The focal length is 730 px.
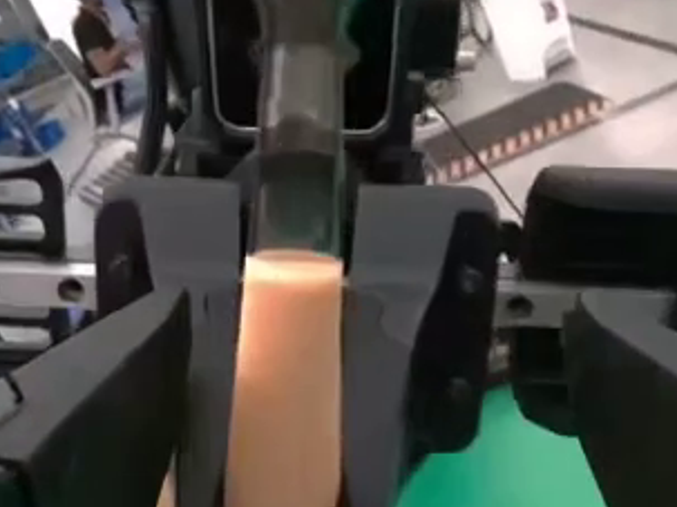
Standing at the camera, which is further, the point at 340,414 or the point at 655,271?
the point at 655,271

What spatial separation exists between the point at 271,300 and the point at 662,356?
0.155 ft

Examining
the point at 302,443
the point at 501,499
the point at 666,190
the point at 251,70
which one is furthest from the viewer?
the point at 501,499

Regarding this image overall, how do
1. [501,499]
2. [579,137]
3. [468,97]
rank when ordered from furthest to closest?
[468,97], [579,137], [501,499]

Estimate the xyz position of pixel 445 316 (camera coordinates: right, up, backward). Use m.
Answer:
(0.022, -0.012, -0.151)

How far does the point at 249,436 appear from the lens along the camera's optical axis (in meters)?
0.094

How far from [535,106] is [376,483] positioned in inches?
139.50

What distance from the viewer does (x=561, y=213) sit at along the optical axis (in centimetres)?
17.1

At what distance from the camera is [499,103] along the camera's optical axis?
360.6 centimetres

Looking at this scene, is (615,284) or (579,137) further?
(579,137)

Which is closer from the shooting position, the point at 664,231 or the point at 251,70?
the point at 664,231

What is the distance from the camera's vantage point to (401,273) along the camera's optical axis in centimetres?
13.7

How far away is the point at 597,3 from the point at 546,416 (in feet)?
16.083

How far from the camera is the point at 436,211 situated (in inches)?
5.70

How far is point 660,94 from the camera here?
3.088 meters

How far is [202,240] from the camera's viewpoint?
0.140 m

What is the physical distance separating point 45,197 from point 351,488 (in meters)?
0.112

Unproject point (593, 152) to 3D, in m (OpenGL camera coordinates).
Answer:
(0.984, 0.394, -2.844)

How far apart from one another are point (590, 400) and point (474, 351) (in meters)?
0.057

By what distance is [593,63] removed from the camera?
3.616m

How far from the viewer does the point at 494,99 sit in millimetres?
3678

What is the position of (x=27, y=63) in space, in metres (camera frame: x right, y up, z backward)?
(-2.121, 1.296, -4.784)

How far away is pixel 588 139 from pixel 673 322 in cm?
300.5
